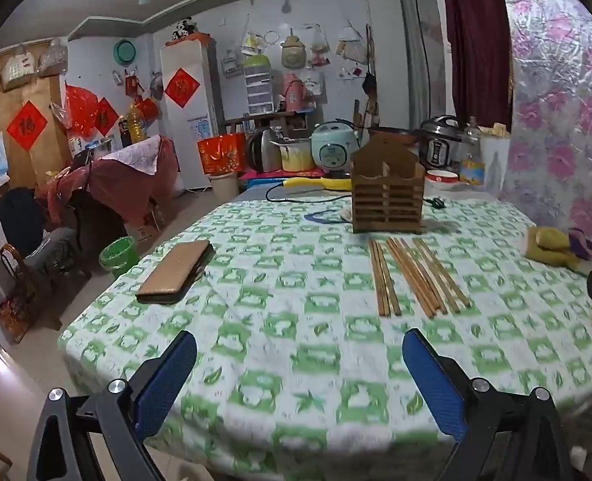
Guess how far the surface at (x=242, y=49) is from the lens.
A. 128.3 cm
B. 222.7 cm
B
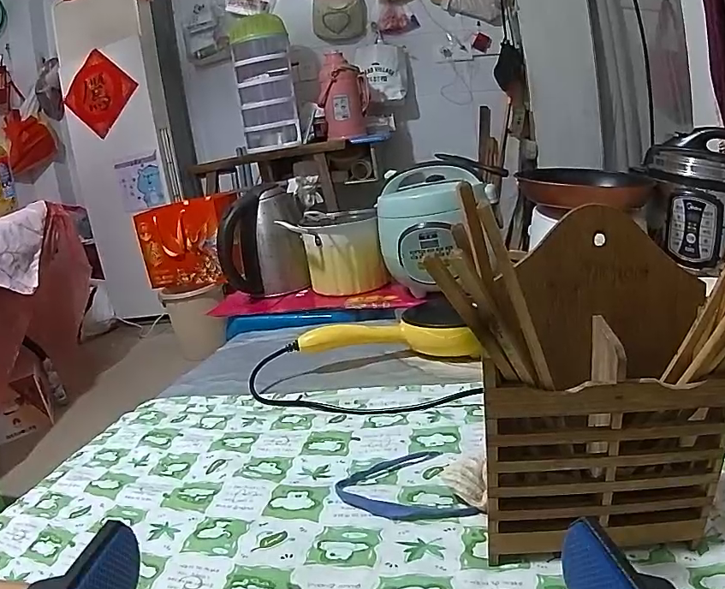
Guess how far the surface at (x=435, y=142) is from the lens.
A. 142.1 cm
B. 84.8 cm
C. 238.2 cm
C
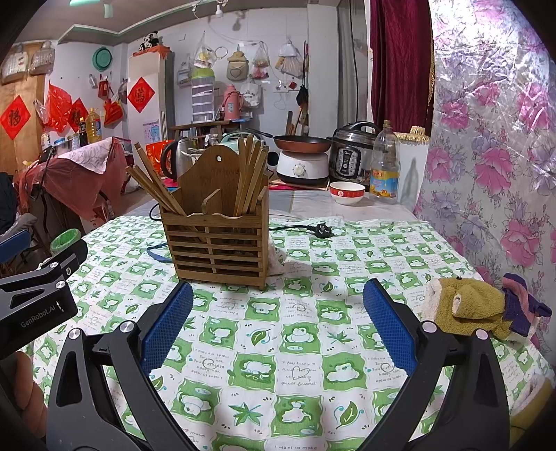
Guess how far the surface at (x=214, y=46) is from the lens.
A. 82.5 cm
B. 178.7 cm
B
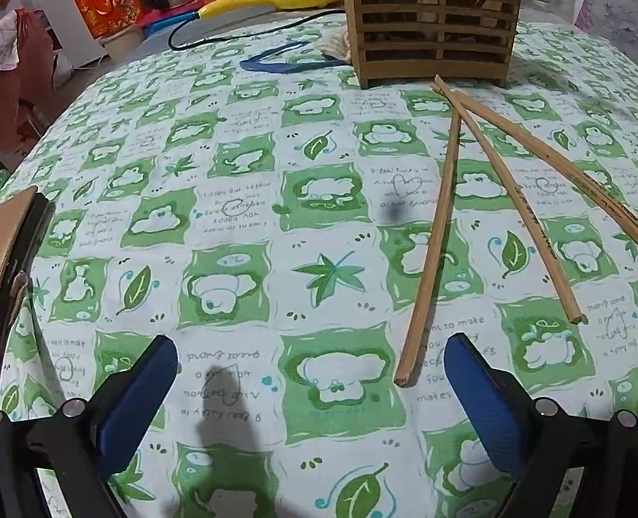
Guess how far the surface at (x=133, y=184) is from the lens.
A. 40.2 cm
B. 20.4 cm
B
